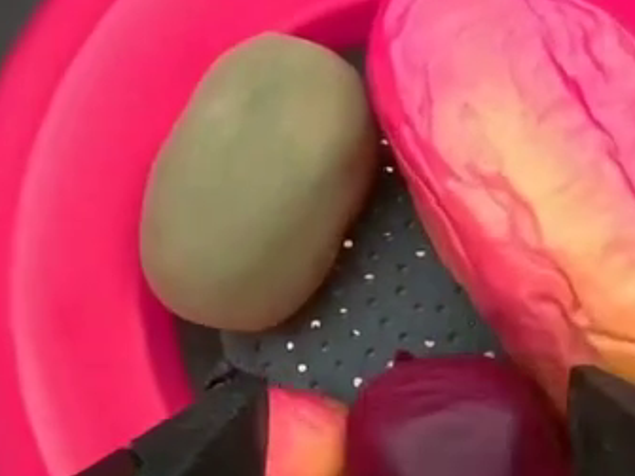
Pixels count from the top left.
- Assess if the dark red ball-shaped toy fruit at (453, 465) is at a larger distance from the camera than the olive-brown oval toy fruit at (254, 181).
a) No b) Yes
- a
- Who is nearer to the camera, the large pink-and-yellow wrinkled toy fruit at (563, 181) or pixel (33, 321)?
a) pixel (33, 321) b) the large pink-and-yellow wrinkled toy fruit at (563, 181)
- b
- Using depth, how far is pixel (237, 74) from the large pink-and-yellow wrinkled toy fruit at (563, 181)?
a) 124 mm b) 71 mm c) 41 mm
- b
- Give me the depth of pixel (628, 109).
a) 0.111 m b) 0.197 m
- a
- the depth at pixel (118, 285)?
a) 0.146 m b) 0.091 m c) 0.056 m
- a
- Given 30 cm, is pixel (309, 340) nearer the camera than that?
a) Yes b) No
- a
